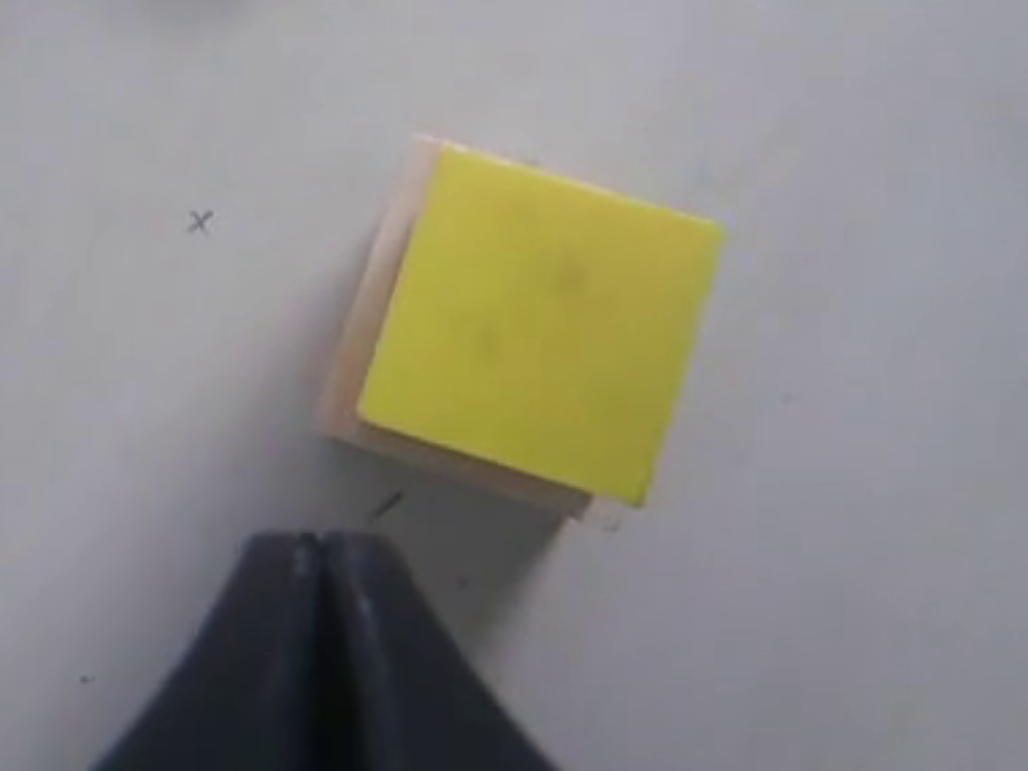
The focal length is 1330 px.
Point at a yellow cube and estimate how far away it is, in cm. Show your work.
Pixel: (531, 353)
Edges: (399, 279), (682, 368)
Size in the image = √((682 − 399)² + (368 − 279)²) = 297 px
True size ≈ 5.9 cm
Distance = focal length × true size ÷ size in the image = 1330 × 5.9 ÷ 297 = 26.4 cm
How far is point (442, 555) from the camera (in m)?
0.40
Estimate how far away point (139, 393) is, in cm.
41.1
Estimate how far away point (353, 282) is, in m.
0.41
